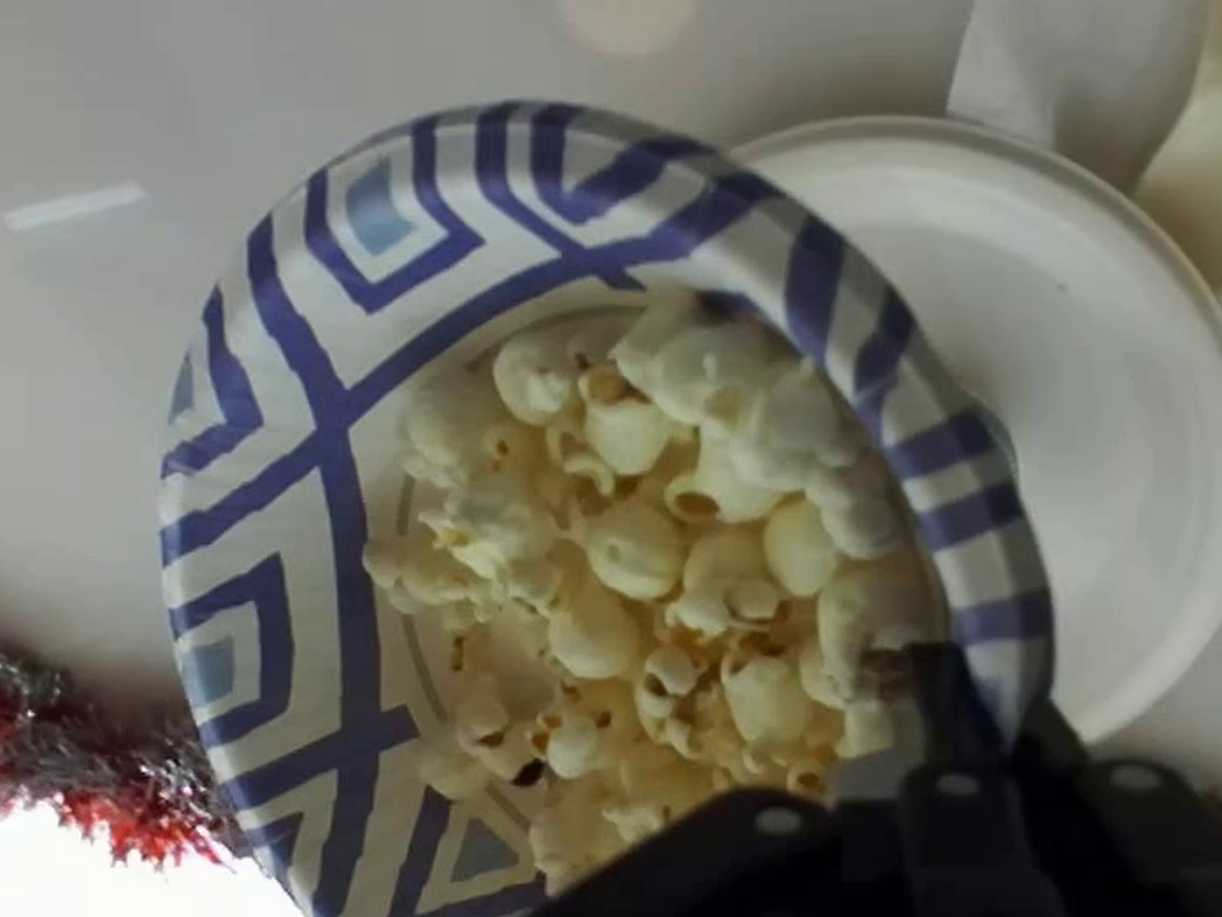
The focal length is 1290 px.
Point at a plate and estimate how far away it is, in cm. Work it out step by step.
Location: (1135, 415)
Endpoints: (912, 119), (1214, 634)
Span in pixels = sqrt((1214 - 912)**2 + (634 - 119)**2) = 597 px
Actual span ~ 18.2 cm
Depth = focal length * actual span / span in pixels = 1290 * 18.2 / 597 = 39.3 cm
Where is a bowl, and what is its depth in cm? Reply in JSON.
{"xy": [265, 643], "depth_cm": 21.9}
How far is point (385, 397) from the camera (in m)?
0.209
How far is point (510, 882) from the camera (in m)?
0.220
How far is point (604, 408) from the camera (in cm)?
19.2
